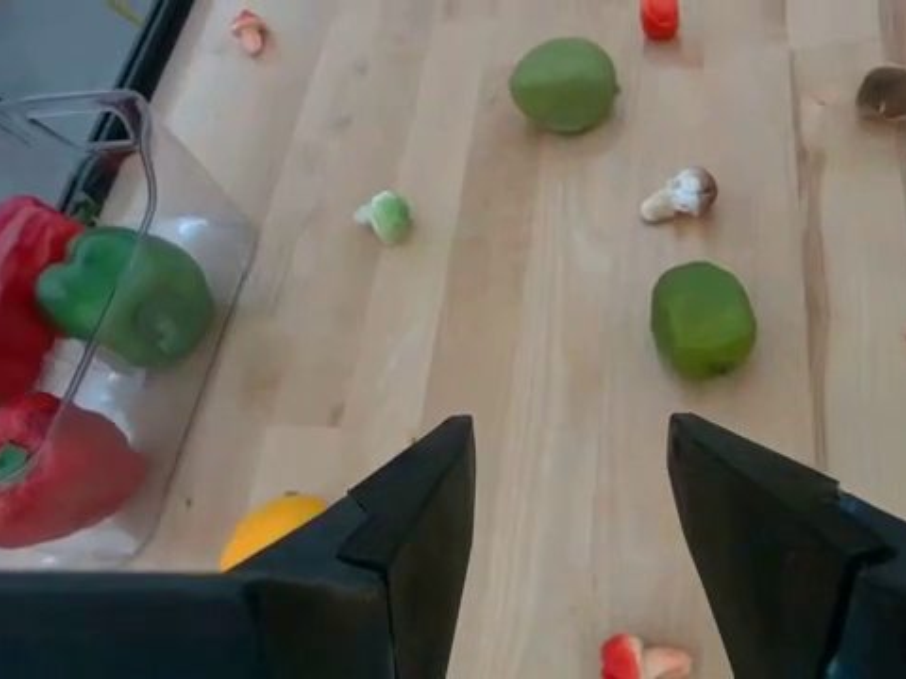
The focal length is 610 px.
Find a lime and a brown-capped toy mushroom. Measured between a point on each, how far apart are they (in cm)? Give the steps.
Lime: at (703, 317), depth ~ 26.2 cm
Brown-capped toy mushroom: at (888, 97), depth ~ 30.2 cm
Difference across the image ~ 15.4 cm
Depth difference = 30.2 - 26.2 = 4.0 cm
Total distance = sqrt(difference across the image**2 + depth difference**2) = sqrt(15.4**2 + 4.0**2) = 15.9 cm
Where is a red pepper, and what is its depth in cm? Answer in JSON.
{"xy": [57, 496], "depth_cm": 29.7}
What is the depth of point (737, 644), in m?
0.081
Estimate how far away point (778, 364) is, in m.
0.282
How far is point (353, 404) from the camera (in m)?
0.337
